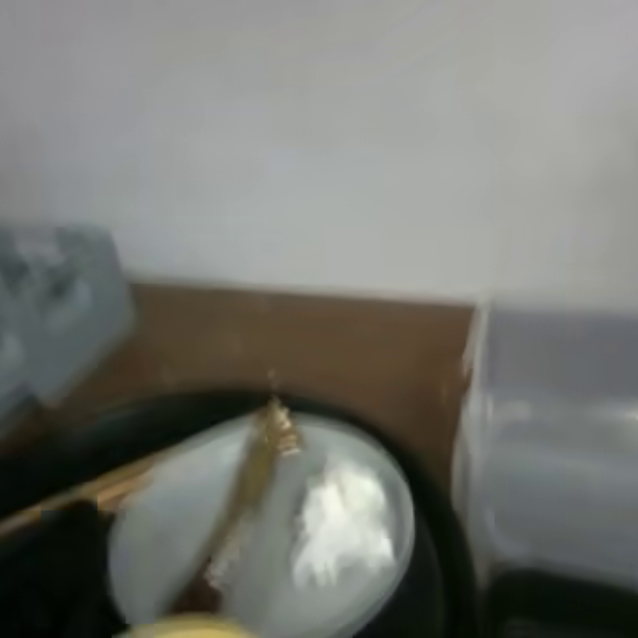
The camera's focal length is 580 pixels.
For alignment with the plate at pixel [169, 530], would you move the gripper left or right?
Going by the photo, left.

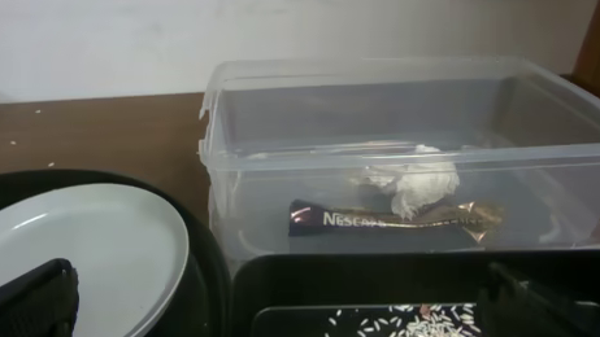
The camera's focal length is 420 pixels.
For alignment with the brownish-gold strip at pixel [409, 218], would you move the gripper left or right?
Going by the photo, right.

